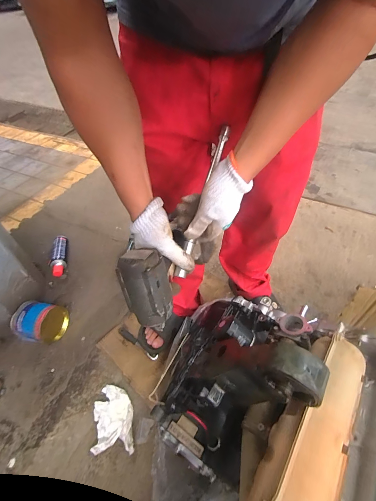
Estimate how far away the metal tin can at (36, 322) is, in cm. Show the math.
Endpoints: (9, 322), (69, 322)
Real size: about 19.1 cm
Size in the image = 69 - 9 = 60 px
Focal length: about 260 px
Depth = focal length * real size / size in the image = 260 * 19.1 / 60 = 82.8 cm
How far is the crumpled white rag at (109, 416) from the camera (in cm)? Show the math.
Endpoints: (106, 384), (107, 449)
Real size: about 17.9 cm
Size in the image = sqrt((107 - 106)^2 + (449 - 384)^2) = 65 px
Depth = focal length * real size / size in the image = 260 * 17.9 / 65 = 71.6 cm
